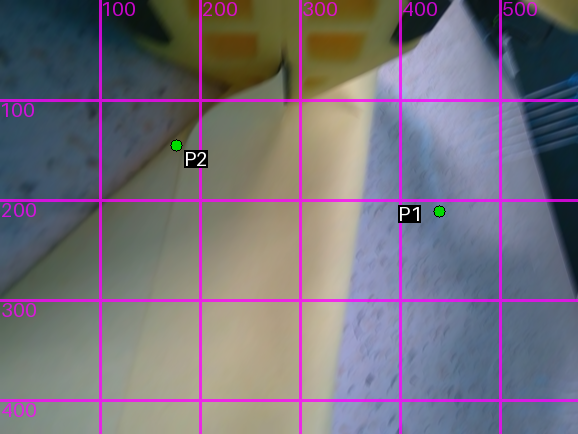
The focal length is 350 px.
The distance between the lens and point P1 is 171 mm.
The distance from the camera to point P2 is 67 mm.
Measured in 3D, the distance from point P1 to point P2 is 141 mm.
